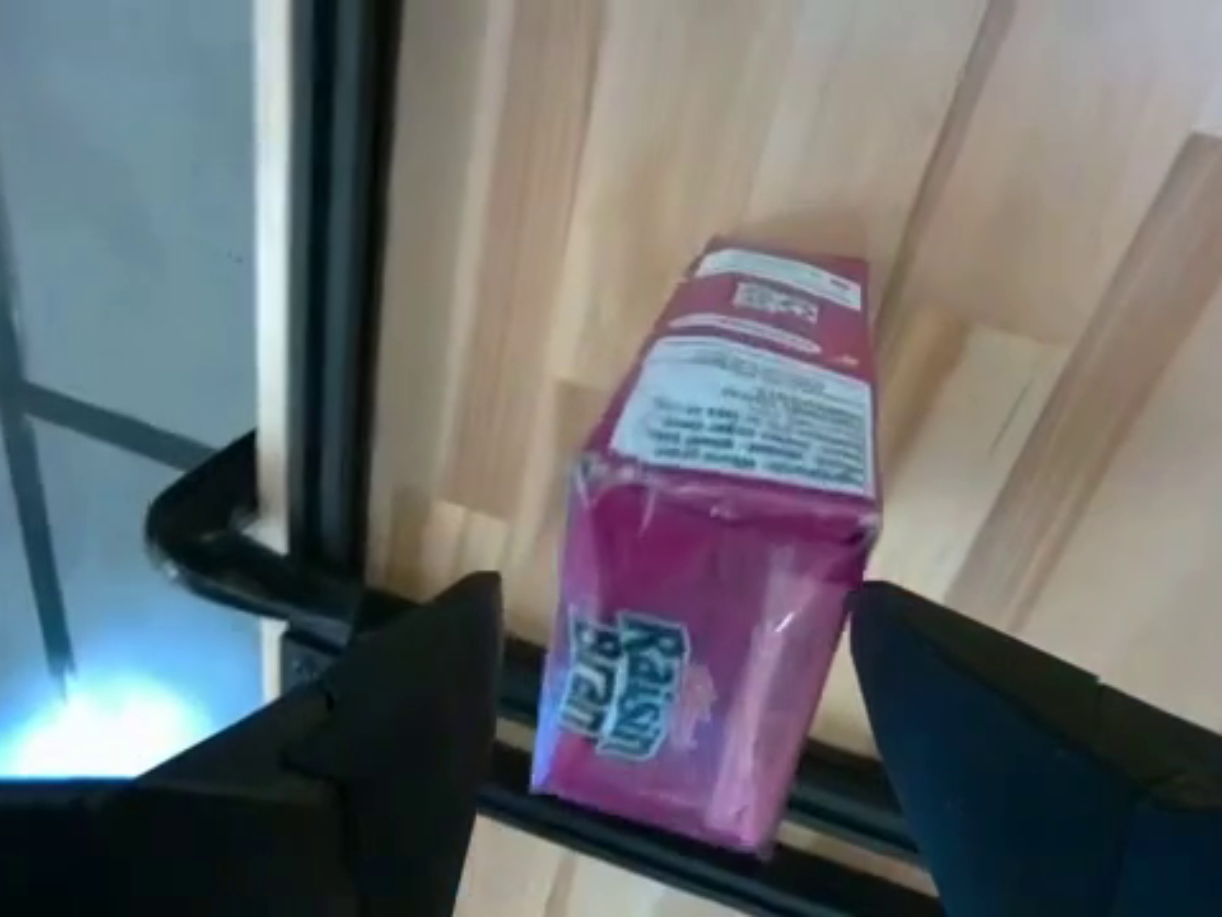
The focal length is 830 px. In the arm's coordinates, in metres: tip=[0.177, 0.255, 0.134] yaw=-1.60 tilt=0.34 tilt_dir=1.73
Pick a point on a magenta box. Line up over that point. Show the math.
Magenta box: pixel (724, 548)
Spot straight below the gripper: (681, 610)
Offset right in the picture ≈ 0.005 m
Offset up in the picture ≈ 0.010 m
Picture right, in the arm's axes = (cos(yaw), sin(yaw)) = (cos(-1.60), sin(-1.60)) = (-0.029, -1.000)
Picture up, in the arm's axes = (-sin(yaw), cos(yaw)) = (1.000, -0.029)
Move = offset right * picture right + offset up * picture up = 0.005 * (-0.029, -1.000) + 0.010 * (1.000, -0.029) = (0.010, -0.005) m
New position = tip + move = (0.177, 0.255) + (0.010, -0.005) = (0.187, 0.250) m
Distance to move = sqrt(0.010^2 + (-0.005)^2) = 0.011 m
Lined up already (within 0.02 m)? 0.011 < 0.02, so yes
